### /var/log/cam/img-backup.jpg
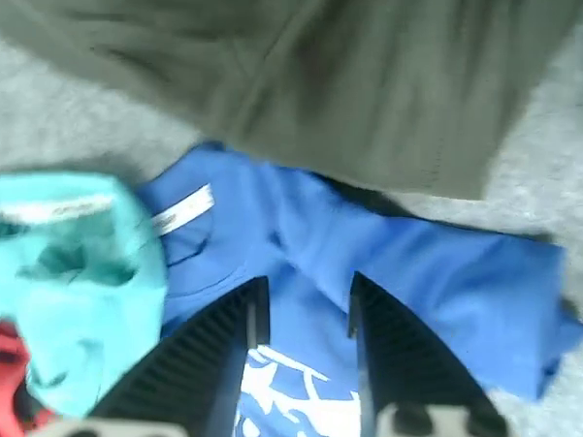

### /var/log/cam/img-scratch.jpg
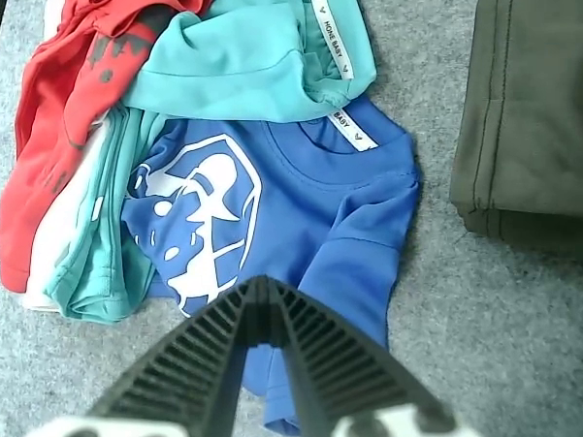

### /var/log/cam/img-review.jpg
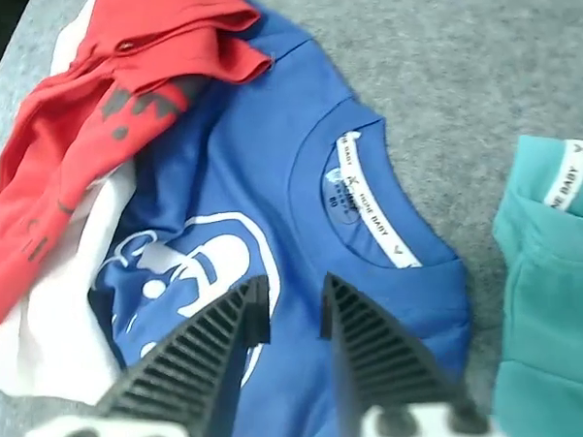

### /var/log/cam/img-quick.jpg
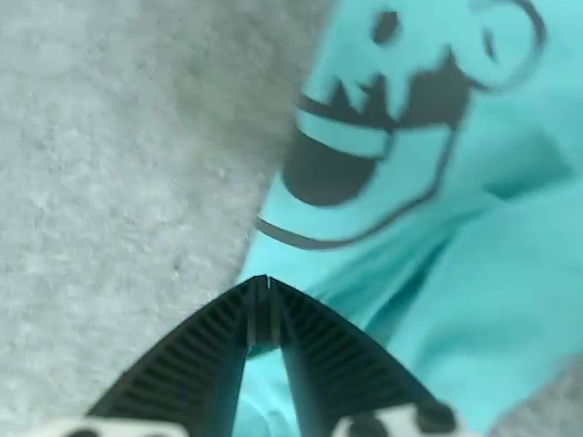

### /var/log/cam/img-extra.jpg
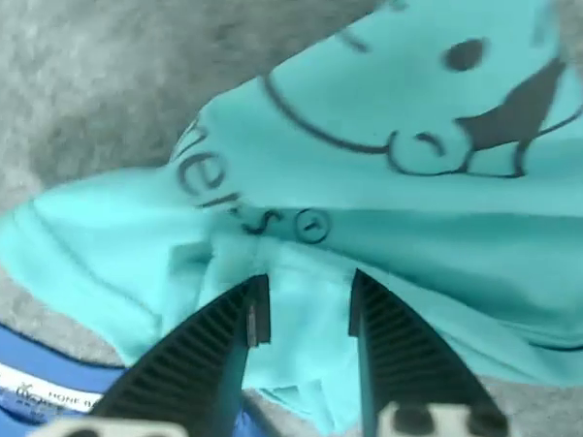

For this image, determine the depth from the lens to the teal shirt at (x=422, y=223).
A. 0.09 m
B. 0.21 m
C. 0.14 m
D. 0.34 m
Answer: C
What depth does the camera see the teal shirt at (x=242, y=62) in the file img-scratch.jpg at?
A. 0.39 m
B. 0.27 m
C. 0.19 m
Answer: B
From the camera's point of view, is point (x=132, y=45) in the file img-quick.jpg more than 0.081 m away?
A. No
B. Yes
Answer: B
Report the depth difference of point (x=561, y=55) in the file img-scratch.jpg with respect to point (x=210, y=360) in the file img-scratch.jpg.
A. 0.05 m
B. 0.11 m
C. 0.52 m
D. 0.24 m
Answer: B
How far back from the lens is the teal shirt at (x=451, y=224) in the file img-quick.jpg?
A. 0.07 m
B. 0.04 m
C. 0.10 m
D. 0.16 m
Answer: D
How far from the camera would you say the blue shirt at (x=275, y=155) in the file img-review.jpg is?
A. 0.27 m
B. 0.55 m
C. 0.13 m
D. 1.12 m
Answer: A
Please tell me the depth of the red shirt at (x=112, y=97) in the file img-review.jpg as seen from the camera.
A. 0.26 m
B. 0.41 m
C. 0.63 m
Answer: A
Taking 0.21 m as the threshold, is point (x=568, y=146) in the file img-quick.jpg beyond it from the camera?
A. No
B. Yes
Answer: A
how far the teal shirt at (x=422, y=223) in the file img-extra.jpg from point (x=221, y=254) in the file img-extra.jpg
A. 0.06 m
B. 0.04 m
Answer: A
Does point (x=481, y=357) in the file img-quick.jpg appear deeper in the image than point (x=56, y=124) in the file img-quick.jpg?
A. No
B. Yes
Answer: A
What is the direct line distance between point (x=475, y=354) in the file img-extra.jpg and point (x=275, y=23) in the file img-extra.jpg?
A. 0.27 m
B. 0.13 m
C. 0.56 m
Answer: B
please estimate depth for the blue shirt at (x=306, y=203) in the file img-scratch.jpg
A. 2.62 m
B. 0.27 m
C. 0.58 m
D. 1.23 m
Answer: B
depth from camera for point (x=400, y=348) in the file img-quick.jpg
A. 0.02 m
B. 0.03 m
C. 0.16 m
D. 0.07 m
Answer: C
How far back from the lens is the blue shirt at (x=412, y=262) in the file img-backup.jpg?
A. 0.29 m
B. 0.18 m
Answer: B
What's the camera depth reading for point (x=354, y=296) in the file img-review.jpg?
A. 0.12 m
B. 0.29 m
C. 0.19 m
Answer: A
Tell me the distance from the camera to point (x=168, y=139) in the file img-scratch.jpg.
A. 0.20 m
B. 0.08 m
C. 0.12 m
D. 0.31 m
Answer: D
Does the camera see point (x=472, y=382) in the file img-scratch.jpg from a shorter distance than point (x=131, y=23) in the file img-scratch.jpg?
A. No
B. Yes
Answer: B
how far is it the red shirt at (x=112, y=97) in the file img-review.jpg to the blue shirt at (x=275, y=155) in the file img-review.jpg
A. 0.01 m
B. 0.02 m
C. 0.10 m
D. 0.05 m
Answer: C
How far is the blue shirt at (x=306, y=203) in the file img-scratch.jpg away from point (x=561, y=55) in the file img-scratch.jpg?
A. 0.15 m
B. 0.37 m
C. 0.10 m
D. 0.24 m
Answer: A
